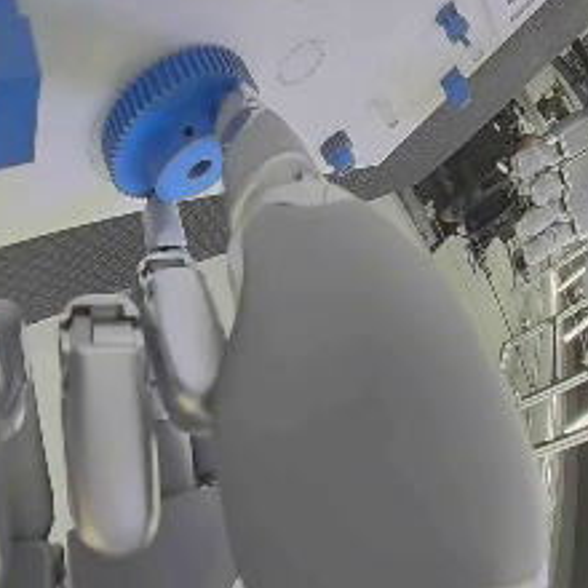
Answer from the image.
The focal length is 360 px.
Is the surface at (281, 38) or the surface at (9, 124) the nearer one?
The surface at (9, 124).
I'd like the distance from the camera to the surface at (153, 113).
102 millimetres.
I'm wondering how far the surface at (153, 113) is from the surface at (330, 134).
161 millimetres.
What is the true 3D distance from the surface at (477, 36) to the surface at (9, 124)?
295 millimetres.
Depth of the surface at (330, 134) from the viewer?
241 millimetres.
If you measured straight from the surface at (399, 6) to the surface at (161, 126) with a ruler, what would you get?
125 millimetres.
